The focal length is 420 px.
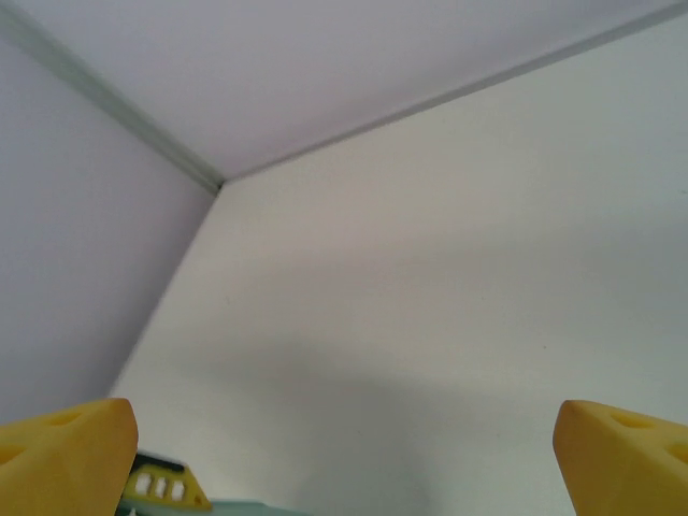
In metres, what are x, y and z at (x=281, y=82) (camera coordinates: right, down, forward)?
(-0.103, -0.279, 0.667)

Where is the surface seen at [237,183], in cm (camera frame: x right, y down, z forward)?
(-22.3, -15.2, 85.9)

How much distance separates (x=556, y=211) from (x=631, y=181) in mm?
56

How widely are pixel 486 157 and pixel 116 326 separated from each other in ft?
2.319

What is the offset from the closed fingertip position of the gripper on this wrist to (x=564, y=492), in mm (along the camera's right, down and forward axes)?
(128, 103, 151)

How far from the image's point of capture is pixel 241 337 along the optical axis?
21.65 inches

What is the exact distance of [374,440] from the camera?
1.124 feet

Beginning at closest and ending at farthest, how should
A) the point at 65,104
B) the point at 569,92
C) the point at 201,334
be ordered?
the point at 569,92, the point at 201,334, the point at 65,104

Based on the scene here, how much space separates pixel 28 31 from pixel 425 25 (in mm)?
661

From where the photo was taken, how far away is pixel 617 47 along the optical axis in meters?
0.394

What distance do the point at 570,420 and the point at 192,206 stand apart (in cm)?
89.0

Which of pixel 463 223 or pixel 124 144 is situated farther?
pixel 124 144

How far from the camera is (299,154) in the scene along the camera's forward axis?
742mm

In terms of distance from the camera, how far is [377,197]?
51.7 cm

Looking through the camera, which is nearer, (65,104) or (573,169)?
(573,169)

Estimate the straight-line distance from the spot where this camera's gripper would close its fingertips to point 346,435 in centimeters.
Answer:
29.5

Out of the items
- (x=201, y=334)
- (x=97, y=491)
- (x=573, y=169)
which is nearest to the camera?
(x=97, y=491)

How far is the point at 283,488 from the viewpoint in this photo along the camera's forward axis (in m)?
0.376

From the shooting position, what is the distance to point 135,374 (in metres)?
0.698

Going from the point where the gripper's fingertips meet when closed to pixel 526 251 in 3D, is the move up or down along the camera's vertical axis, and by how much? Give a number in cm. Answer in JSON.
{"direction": "up", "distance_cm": 4.1}

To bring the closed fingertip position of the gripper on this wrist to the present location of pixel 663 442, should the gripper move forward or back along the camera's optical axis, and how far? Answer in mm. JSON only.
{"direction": "back", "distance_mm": 21}

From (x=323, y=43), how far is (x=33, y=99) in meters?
0.505

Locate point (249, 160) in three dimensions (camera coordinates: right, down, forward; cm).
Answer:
(-19.5, -19.6, 85.2)

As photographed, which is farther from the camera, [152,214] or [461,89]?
[152,214]

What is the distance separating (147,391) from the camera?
2.093ft

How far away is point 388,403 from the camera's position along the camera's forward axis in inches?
13.89

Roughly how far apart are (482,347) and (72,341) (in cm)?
71.2
